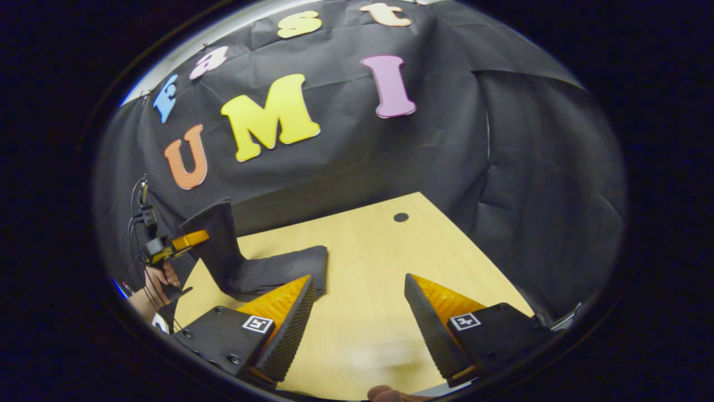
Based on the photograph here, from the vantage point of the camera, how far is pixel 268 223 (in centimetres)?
71.7

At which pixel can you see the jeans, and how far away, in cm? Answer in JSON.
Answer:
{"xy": [245, 268], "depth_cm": 48.1}

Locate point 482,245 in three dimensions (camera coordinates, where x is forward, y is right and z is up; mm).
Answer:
(845, 730, -268)

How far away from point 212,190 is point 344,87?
712 mm

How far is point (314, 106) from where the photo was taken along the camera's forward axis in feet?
1.68

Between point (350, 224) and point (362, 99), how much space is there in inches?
19.77

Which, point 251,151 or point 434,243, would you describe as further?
point 251,151

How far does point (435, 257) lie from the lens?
404mm

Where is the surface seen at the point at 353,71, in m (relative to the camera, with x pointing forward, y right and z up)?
(0.462, -0.014, 0.535)

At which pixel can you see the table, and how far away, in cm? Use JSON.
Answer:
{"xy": [362, 312], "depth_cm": 31.8}

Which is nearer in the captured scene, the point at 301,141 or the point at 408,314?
the point at 408,314

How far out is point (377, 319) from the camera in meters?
0.29

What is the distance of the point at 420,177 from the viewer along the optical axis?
0.71 metres

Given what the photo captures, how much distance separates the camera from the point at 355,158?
2.046 ft

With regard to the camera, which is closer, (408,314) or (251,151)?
(408,314)

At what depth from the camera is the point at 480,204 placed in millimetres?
799

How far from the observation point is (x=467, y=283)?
0.30m

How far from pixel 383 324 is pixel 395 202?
1.671ft

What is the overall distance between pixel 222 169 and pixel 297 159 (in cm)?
35.0
